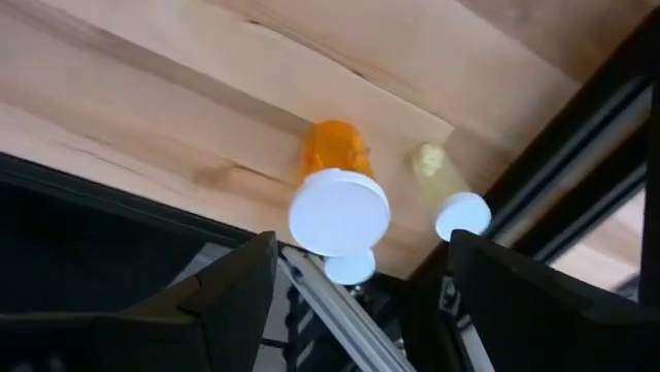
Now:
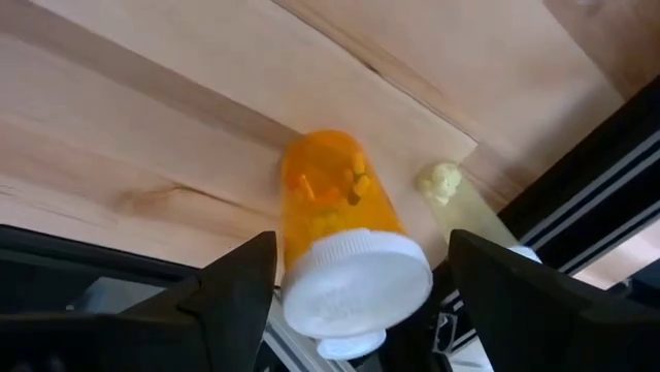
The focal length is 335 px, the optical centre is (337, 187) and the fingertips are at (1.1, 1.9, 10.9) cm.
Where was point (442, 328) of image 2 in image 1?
[447, 290]
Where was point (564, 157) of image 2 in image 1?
[538, 136]
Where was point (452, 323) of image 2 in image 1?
[455, 294]
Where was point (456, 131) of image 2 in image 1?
[435, 118]
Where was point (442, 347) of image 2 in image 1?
[448, 307]
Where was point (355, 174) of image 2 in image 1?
[354, 152]
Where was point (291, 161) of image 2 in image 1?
[308, 144]
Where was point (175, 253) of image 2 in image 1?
[238, 219]
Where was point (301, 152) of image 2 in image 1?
[314, 137]
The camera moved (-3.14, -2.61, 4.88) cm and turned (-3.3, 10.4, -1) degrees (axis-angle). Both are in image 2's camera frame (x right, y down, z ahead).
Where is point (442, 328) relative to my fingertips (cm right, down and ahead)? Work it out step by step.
In image 1: (447, 290)
Lens distortion: small
Corrected for the turn = (447, 290) rotated by (3.3, -10.4, 1) degrees = (380, 267)
Parallax in x = 380 - 442 = -62 px
Pixels from centre = 380 - 337 = 43 px
Depth = (focal length * move right - pixels from centre * move ahead) / parallax = (335 * (-3.14) - 43 * 4.88) / (-62) = (-1051.9 - 209.84) / (-62) = -1261.74 / (-62) = 20.4 cm
Right of the camera = (x - centre x) * depth / focal length = (442 - 337) * 20.4 / 335 = 6.4 cm
Down from the camera = (y - centre y) * depth / focal length = (328 - 187) * 20.4 / 335 = 8.6 cm
From the fingertips = (right, down, depth) - fingertips = (6.4, 8.6, 20.4) - (1.1, 1.9, 10.9) = (5.3, 6.7, 9.5) cm
Would closing now pinch that exact spot? no
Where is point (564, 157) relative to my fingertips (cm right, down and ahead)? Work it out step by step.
In image 1: (538, 136)
Lens distortion: small
Corrected for the turn = (538, 136) rotated by (3.3, -10.4, 1) degrees = (465, 124)
Parallax in x = 465 - 564 = -99 px
Pixels from centre = 465 - 337 = 128 px
Depth = (focal length * move right - pixels from centre * move ahead) / parallax = (335 * (-3.14) - 128 * 4.88) / (-99) = (-1051.9 - 624.64) / (-99) = -1676.54 / (-99) = 16.9 cm
Right of the camera ≈ 11.6 cm
Down from the camera ≈ -1.5 cm
From the fingertips = (right, down, depth) - fingertips = (11.6, -1.5, 16.9) - (1.1, 1.9, 10.9) = (10.5, -3.4, 6.0) cm
Would closing now pinch that exact spot? no
